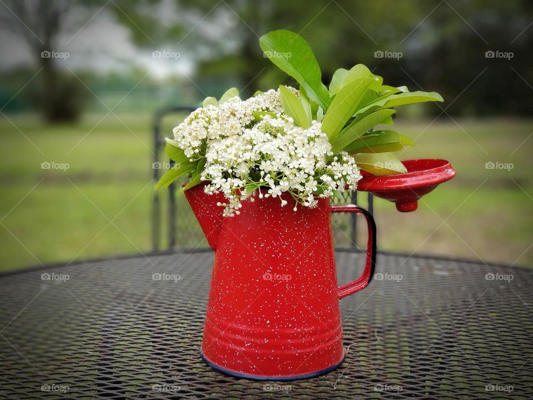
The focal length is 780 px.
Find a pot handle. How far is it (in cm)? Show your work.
Position in the image: (370, 252)
Edge pixels: (361, 209), (361, 289)
Size in the image = 289 - 209 = 80 px
Physical size ≈ 8.9 cm
Distance = focal length · physical size / size in the image = 780 · 8.9 / 80 = 86.8 cm
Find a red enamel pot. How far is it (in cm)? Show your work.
Position in the image: (275, 286)
Edge pixels: (266, 198), (283, 380)
Size in the image = √((283 - 266)² + (380 - 198)²) = 183 px
Physical size ≈ 18.9 cm
Distance = focal length · physical size / size in the image = 780 · 18.9 / 183 = 80.6 cm
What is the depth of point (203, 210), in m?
0.843
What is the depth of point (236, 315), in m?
0.805
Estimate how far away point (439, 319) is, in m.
1.008
